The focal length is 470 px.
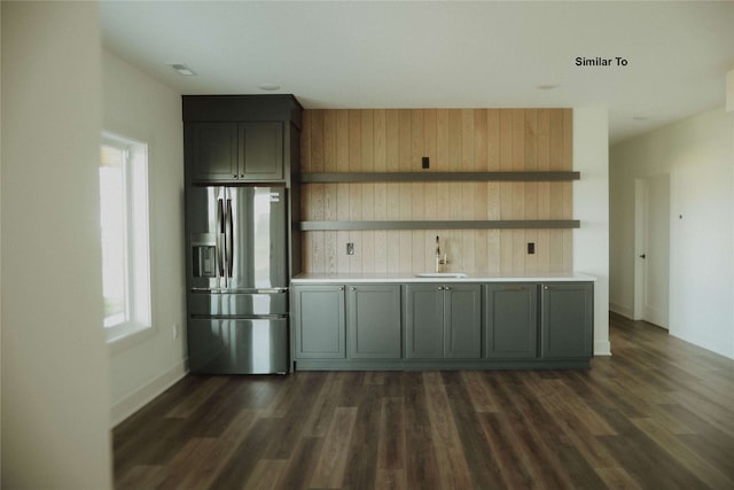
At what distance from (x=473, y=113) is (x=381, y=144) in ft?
3.26

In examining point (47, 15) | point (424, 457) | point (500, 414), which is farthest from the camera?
point (500, 414)

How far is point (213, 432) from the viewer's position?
304 centimetres

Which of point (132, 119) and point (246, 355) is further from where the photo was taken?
point (246, 355)

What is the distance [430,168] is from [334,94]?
125 centimetres

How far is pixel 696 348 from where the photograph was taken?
509 cm

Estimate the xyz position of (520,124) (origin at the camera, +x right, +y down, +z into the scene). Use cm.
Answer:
(157, -123, 484)

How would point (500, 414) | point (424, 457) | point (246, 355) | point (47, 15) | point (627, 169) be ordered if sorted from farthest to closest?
point (627, 169) > point (246, 355) > point (500, 414) > point (424, 457) > point (47, 15)

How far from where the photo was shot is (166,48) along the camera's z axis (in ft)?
10.4

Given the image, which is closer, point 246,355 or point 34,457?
point 34,457

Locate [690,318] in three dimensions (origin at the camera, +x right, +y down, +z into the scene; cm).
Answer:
(370, 84, 539)

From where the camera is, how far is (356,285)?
432cm

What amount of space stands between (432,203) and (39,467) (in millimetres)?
4338

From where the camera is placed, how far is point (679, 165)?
556cm

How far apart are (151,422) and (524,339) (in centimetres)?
313

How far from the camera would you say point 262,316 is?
14.0 feet

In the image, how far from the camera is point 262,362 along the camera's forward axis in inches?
168

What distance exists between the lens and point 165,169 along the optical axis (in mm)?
4023

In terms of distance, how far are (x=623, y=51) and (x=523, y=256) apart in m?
2.19

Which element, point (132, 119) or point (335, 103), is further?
point (335, 103)

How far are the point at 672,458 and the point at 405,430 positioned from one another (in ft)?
4.95

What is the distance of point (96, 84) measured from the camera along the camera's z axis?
80 cm

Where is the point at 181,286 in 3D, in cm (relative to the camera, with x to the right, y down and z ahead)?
(-169, 38, 430)
